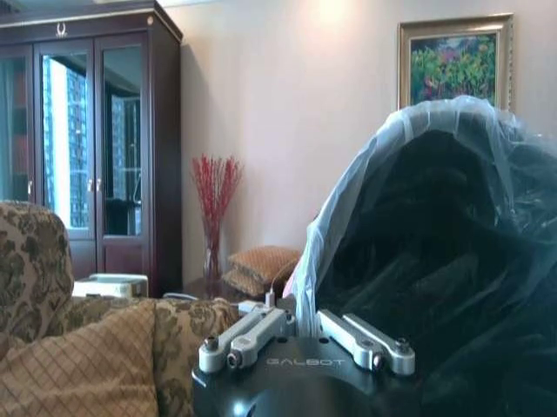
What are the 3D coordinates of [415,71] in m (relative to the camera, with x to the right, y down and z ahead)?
(1.019, -0.799, 2.156)

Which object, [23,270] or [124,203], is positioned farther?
[124,203]

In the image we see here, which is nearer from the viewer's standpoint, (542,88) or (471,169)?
(471,169)

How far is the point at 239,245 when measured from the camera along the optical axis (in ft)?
7.683

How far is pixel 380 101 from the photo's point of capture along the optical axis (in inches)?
86.81

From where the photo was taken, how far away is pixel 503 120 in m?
0.228

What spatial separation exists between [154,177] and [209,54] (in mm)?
955

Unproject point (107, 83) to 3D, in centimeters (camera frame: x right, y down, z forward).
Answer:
(-131.3, -71.7, 211.7)

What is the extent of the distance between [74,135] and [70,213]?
452 millimetres

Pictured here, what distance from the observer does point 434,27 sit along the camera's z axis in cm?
212.3

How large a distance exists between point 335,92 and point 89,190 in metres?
1.978

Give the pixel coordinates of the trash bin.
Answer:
(434, 261)

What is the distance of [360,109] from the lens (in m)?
2.228

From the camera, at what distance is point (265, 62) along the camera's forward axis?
2344 millimetres

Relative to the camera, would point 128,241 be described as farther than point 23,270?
Yes

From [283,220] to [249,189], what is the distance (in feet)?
1.118

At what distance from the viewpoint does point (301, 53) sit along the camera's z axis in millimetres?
2300

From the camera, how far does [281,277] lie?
66.82 inches
